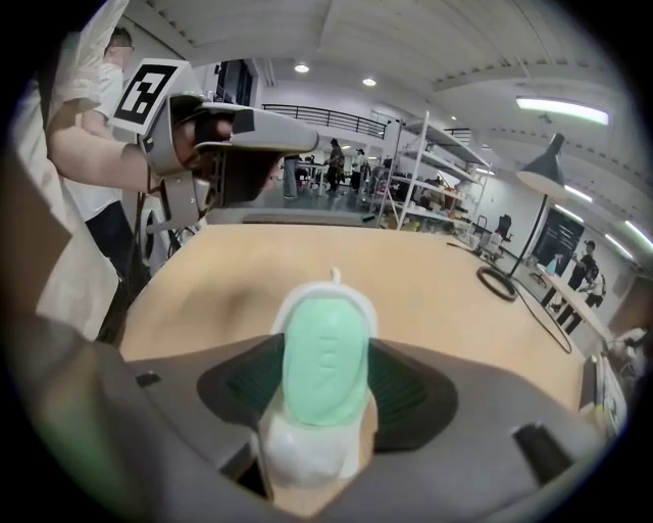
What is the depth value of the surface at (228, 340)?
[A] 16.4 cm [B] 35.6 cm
[A]
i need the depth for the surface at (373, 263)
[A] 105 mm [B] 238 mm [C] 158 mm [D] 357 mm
[D]
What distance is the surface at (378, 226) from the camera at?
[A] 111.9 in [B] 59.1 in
[A]
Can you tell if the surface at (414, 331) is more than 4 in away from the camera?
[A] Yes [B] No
[A]
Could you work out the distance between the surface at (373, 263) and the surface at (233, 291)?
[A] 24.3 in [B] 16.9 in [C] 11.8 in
[C]
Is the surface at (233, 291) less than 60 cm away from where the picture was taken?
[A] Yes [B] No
[A]
